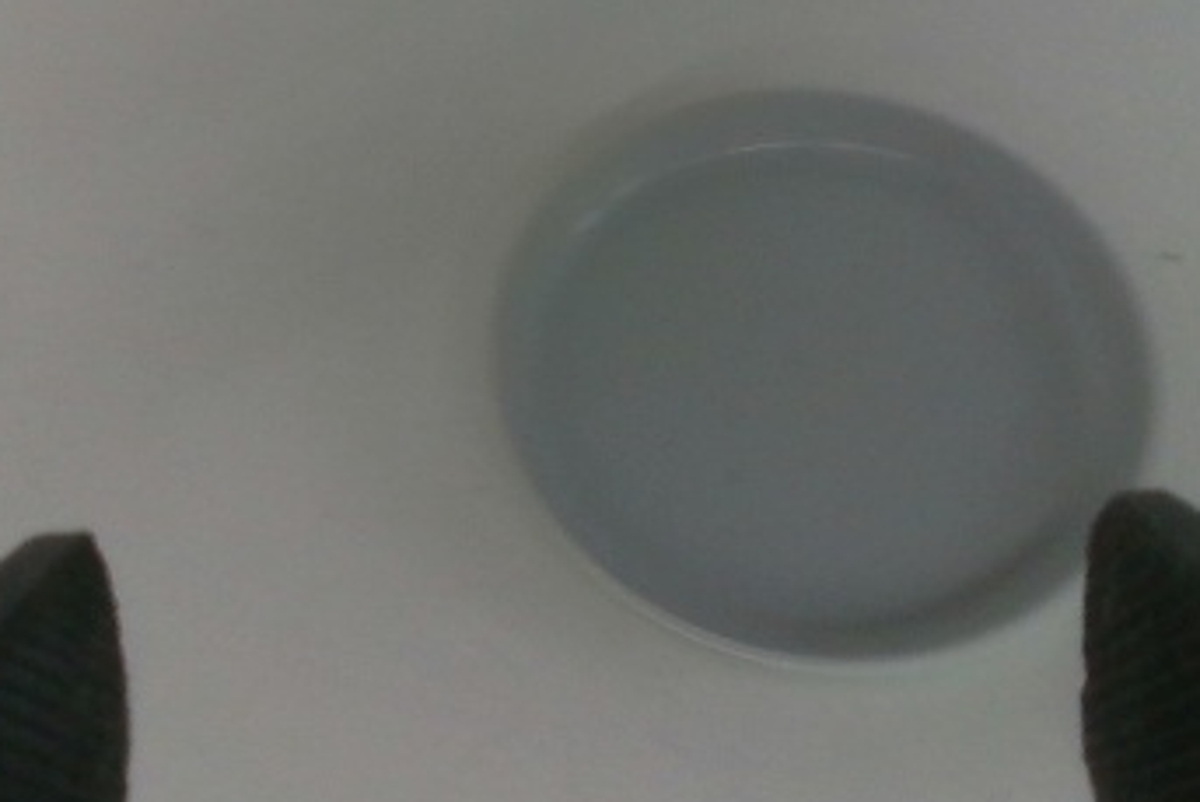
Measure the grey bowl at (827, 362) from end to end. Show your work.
True size ≈ 19.8 cm
Endpoints: (502, 374), (1145, 374)
Apparent size = 1145 - 502 = 643 px
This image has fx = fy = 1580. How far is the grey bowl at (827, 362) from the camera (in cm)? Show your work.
Distance = focal length * true size / apparent size = 1580 * 19.8 / 643 = 48.7 cm
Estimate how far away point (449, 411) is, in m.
0.485
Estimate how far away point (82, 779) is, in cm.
10.9
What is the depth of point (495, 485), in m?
0.467
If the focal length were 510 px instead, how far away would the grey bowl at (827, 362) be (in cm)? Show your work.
Distance = focal length * true size / apparent size = 510 * 19.8 / 643 = 15.7 cm
